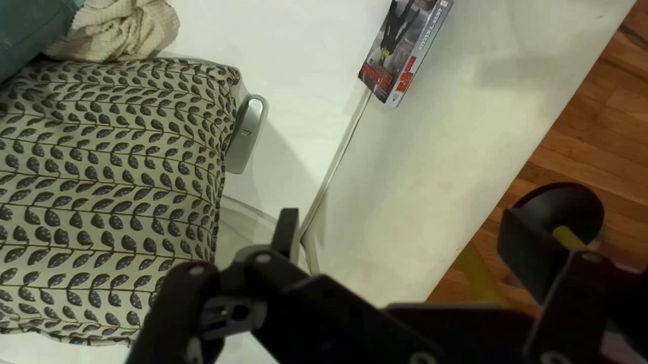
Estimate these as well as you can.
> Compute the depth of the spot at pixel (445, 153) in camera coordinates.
About 55.3cm.
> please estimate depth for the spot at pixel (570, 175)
The spot at pixel (570, 175) sits about 130.9cm away.
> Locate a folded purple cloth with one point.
No folded purple cloth in view, so I can't say.
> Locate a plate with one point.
There isn't a plate in this view.
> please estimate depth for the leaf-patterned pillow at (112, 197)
The depth is 44.2cm.
